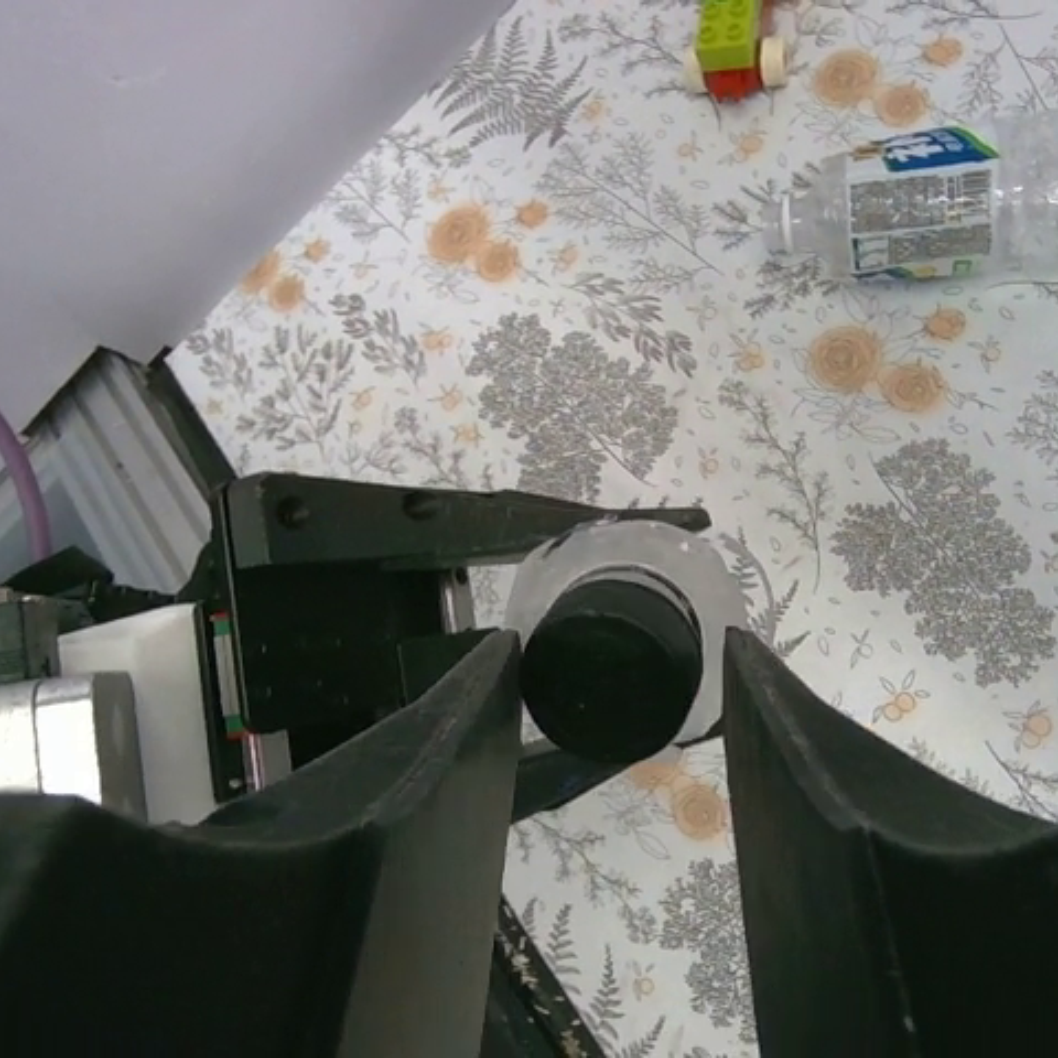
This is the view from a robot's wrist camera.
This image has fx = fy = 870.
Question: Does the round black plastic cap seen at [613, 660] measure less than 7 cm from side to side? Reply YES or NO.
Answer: YES

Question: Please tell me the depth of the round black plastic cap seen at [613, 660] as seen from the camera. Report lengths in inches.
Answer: Its depth is about 5.9 in.

